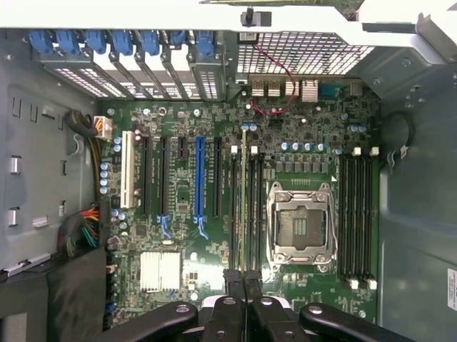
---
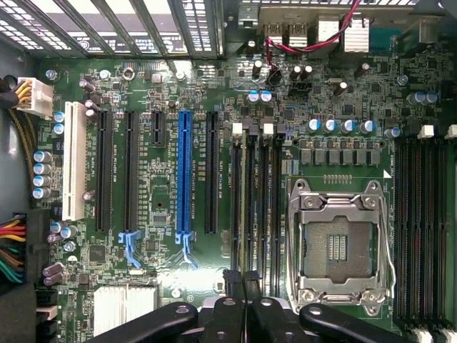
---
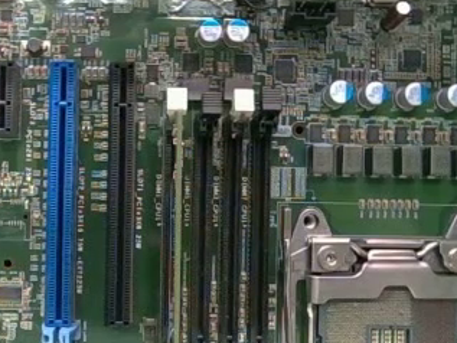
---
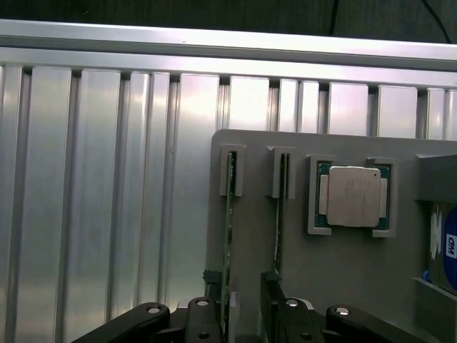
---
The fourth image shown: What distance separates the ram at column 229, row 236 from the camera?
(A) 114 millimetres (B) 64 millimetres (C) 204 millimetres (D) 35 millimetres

(C)

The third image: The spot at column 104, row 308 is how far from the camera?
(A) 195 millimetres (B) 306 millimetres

(A)

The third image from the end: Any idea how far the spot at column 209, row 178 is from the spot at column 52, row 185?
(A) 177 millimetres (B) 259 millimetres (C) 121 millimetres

(C)

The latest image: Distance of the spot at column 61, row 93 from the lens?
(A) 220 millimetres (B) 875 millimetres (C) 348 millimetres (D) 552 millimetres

(A)

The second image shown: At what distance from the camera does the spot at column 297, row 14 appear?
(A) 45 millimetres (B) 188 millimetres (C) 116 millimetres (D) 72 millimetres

(B)

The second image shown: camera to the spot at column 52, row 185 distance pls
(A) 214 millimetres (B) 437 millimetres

(A)

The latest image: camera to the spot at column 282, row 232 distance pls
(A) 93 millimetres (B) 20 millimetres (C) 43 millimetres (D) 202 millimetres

(D)

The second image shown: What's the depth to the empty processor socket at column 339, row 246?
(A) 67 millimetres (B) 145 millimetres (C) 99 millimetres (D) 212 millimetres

(D)

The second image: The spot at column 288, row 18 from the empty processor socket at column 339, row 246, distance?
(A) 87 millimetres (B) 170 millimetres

(B)

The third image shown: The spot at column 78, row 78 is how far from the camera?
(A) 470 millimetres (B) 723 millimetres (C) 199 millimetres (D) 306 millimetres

(C)

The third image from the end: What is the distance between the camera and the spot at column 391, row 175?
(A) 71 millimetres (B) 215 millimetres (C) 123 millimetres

(B)

